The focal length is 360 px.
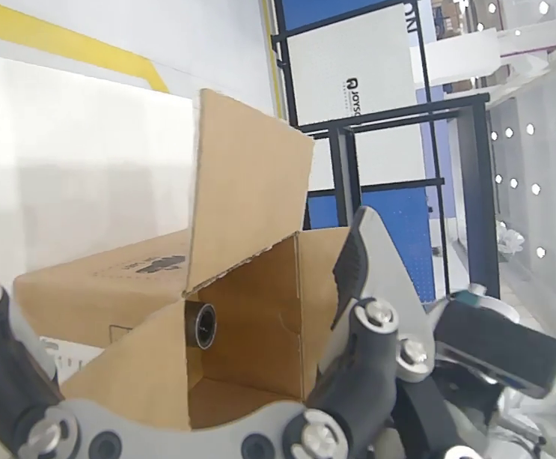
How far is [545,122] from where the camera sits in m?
4.89

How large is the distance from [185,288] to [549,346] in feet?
0.70

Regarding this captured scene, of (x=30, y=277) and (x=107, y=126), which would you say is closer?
(x=30, y=277)

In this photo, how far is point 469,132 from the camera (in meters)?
0.98

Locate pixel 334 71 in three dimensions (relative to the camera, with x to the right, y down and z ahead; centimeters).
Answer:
(45.9, -127.7, 298.9)

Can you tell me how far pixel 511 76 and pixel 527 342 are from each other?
547.5 centimetres

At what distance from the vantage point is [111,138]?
367 millimetres

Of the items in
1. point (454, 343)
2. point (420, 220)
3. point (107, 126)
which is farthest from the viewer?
point (420, 220)

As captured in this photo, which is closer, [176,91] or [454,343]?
[454,343]

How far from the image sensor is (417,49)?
110.87 inches

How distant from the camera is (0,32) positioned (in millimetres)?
775

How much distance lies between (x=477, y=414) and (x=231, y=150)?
0.27 metres

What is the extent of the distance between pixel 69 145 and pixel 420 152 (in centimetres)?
296.7

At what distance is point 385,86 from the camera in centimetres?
289.5

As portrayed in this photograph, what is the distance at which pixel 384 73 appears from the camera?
2.88m

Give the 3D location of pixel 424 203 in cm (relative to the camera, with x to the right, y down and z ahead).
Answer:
(108.6, -20.6, 303.3)

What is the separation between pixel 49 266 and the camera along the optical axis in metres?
0.29

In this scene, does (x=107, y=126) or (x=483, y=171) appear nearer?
(x=107, y=126)

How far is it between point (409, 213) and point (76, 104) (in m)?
3.00

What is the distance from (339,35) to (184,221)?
2937mm

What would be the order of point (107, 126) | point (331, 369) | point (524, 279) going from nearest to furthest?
1. point (331, 369)
2. point (107, 126)
3. point (524, 279)

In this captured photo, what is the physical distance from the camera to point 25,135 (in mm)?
261

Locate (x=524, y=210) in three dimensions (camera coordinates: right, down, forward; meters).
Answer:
(3.173, -0.272, 5.446)
